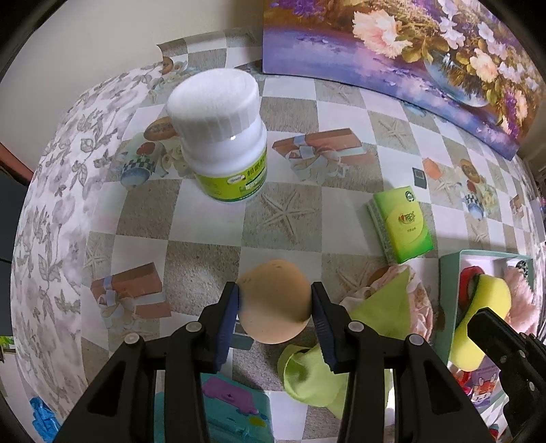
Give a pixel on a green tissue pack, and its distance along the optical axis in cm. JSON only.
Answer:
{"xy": [403, 225], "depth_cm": 15.2}

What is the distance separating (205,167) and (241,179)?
0.027 metres

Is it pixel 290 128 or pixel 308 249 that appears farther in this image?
pixel 290 128

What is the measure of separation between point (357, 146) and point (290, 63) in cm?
15.2

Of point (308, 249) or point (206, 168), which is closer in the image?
point (206, 168)

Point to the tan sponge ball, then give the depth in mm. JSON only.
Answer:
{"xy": [275, 302], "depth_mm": 108}

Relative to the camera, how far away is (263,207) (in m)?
0.180

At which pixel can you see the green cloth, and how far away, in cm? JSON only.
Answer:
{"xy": [386, 303], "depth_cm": 12.5}

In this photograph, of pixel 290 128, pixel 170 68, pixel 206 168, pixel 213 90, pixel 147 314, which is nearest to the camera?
pixel 213 90

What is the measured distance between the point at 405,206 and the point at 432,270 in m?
0.077

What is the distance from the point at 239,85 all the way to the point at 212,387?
184 millimetres

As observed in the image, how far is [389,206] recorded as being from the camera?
0.157m

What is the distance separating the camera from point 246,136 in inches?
4.21

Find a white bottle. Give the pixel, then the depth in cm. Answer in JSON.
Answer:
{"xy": [220, 136], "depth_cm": 9.5}

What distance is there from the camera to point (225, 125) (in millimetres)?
89

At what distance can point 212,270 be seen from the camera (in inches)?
6.54

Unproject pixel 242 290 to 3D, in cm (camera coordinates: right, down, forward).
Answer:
(-1.7, 3.2, 11.7)

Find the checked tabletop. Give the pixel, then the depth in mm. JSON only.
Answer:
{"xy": [205, 235], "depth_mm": 173}

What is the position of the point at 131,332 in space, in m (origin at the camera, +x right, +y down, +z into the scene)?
(-0.132, 0.092, 0.149)

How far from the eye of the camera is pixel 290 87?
223 mm

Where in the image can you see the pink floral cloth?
[420, 307]

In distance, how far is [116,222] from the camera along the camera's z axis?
17.6 centimetres

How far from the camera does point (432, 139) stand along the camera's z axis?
0.208 meters
